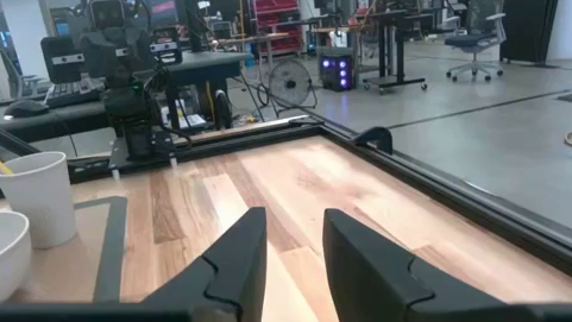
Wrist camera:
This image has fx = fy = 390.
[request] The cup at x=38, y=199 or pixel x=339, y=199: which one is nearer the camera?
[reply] the cup at x=38, y=199
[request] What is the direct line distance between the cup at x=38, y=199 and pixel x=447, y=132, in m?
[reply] 3.630 m
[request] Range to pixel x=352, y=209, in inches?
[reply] 20.3 in
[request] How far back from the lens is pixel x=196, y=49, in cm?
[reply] 145.0 cm
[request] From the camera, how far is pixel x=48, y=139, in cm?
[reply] 99.3 cm
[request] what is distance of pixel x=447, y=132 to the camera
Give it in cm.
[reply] 360.2 cm
